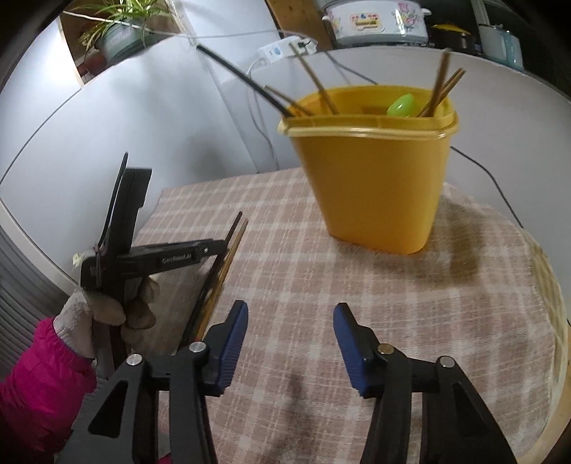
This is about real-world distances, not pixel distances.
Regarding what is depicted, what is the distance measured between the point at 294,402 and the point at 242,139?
0.648 metres

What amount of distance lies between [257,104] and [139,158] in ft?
1.031

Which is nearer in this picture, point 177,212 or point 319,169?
point 319,169

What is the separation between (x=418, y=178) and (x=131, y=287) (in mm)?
233

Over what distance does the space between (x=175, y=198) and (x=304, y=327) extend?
411 mm

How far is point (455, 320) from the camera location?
136 millimetres

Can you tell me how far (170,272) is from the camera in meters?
0.293

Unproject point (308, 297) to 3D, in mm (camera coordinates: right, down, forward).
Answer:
(20, 47, 206)

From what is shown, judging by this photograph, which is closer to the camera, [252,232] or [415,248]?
[415,248]

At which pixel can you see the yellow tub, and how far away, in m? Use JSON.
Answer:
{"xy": [375, 193], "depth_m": 0.153}

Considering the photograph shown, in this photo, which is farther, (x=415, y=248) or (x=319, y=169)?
(x=415, y=248)

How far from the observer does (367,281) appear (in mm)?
196

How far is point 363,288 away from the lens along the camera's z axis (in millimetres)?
192

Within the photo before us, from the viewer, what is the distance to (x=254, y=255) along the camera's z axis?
263 millimetres

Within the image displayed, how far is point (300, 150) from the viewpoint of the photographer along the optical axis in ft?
0.514

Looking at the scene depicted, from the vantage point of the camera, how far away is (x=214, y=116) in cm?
49.9

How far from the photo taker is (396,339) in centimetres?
15.2

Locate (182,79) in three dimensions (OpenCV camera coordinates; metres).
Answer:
(-0.263, -0.420, 0.380)
